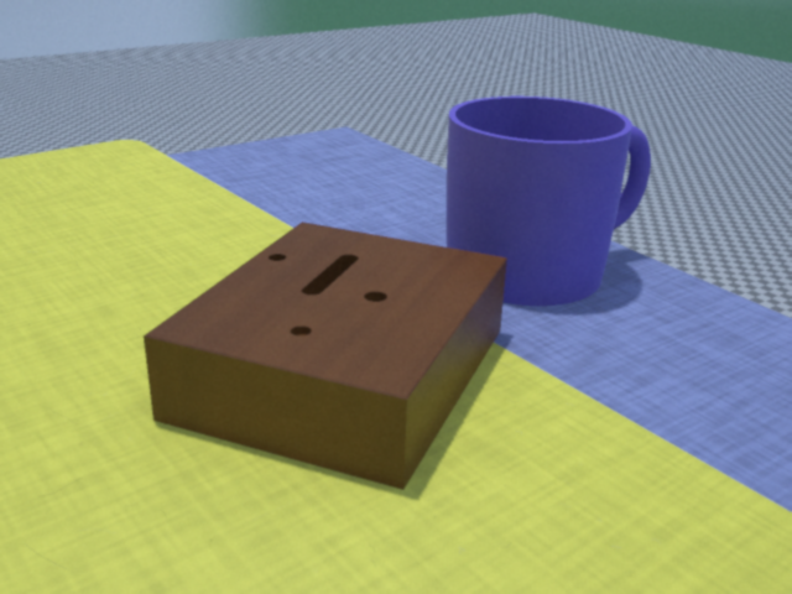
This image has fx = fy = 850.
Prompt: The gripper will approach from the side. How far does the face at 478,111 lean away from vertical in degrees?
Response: ~0 deg

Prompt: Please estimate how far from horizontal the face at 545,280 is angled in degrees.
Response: ~86 deg

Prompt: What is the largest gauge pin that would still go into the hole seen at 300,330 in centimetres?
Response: ~0.7cm

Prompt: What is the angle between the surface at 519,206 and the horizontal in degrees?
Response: ~88 deg

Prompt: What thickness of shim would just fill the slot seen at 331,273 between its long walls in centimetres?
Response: ~0.8cm

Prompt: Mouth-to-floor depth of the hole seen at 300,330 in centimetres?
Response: ~0.3cm

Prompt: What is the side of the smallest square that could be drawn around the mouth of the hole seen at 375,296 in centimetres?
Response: ~0.8cm

